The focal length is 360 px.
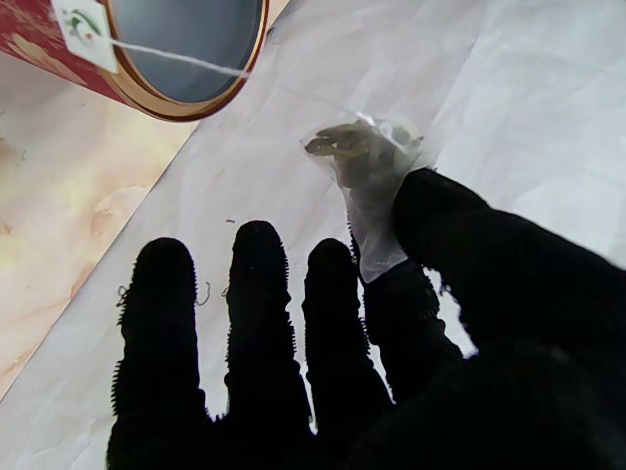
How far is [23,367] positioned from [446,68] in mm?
535

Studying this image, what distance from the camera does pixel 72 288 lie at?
360 mm

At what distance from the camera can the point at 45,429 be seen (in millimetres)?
322

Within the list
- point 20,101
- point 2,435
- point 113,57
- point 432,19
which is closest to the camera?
point 113,57

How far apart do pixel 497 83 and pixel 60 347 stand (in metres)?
0.522

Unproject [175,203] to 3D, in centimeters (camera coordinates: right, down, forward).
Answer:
(-15.5, -3.6, 41.2)

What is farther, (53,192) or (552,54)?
(552,54)

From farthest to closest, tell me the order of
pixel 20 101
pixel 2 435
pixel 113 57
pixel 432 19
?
pixel 432 19 → pixel 2 435 → pixel 20 101 → pixel 113 57

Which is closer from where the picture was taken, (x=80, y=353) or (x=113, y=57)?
(x=113, y=57)

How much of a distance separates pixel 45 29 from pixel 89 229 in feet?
0.863

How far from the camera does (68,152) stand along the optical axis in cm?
30.4

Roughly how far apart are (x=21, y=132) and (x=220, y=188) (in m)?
0.178

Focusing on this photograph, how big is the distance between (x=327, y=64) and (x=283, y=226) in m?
0.242

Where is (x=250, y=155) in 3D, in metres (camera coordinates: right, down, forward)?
(-0.072, -0.093, 0.421)

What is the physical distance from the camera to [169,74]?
5.91 inches

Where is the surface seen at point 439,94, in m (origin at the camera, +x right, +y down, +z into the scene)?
(0.141, -0.155, 0.386)

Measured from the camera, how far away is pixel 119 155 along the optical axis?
0.349 meters

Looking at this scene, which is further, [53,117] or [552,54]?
[552,54]

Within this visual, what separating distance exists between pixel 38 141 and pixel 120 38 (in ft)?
0.685

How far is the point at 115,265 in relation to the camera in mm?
386

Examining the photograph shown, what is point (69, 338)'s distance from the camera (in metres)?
0.359

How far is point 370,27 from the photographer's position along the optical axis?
474mm

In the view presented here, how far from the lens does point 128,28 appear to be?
0.415ft
